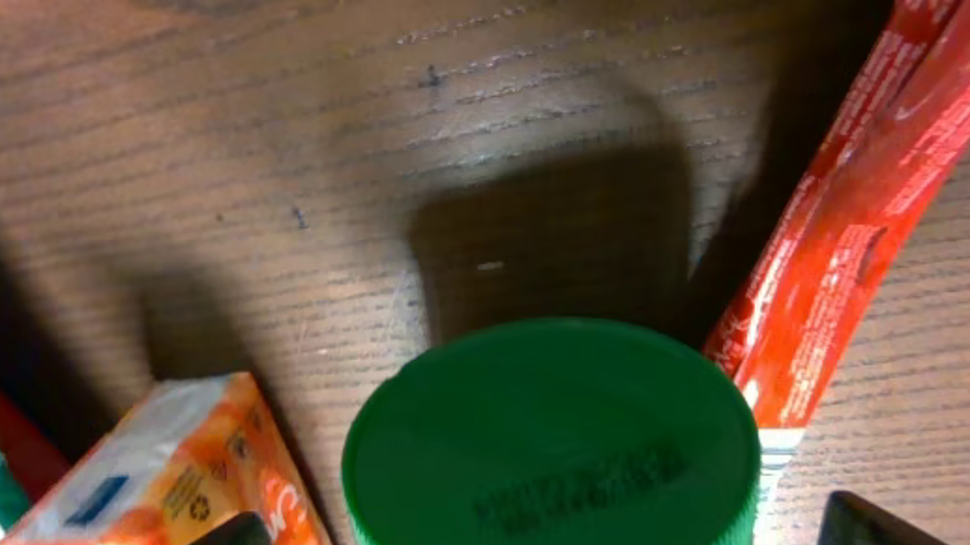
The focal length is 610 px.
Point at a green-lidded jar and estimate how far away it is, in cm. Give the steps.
Pixel: (551, 457)
Edge pixels: (347, 495), (755, 495)
Size in pixels = 755 - 347 = 408 px
True size ≈ 5.7 cm
Depth = focal length * true size / size in pixels = 610 * 5.7 / 408 = 8.5 cm
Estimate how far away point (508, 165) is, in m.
0.110
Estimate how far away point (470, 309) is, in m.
0.127
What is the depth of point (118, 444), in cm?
12.2
